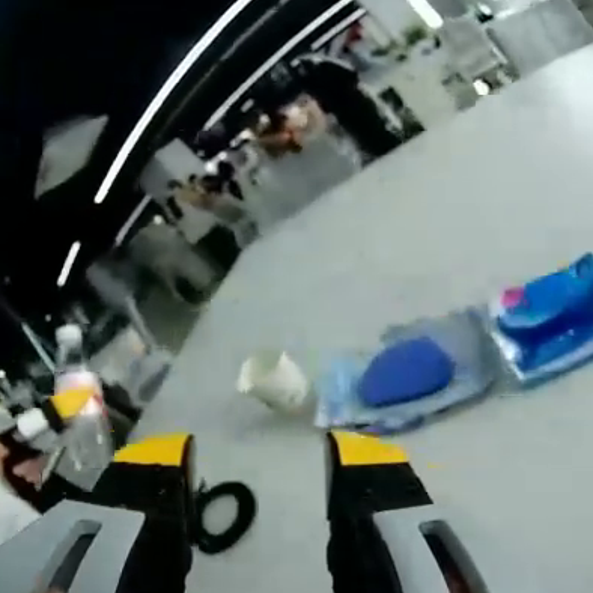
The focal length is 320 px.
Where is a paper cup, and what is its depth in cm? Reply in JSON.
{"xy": [277, 381], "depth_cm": 35.5}
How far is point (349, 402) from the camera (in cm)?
32.9
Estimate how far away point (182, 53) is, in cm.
329.0
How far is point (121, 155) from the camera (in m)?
4.089
